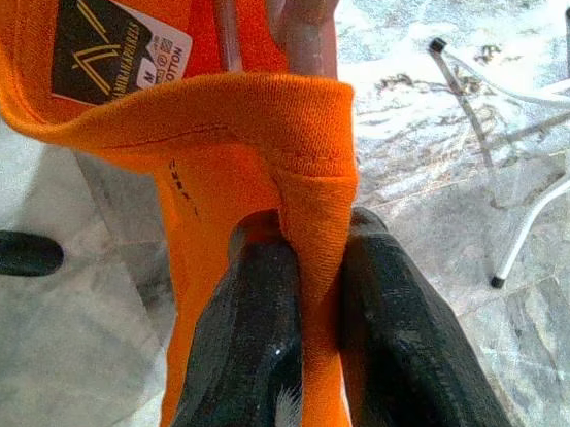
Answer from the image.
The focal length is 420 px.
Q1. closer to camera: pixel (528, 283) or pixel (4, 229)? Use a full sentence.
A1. Of pixel (528, 283) and pixel (4, 229), the lower depth value goes to pixel (4, 229).

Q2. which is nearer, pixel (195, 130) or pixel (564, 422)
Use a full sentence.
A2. Of pixel (195, 130) and pixel (564, 422), nearest the camera position is pixel (195, 130).

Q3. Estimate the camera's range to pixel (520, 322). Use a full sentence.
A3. The camera is separated from pixel (520, 322) by 99.6cm.

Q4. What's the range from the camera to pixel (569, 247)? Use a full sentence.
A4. The camera is separated from pixel (569, 247) by 106.0cm.

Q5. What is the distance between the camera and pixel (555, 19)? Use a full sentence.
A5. Pixel (555, 19) sits 106.9cm from the camera.

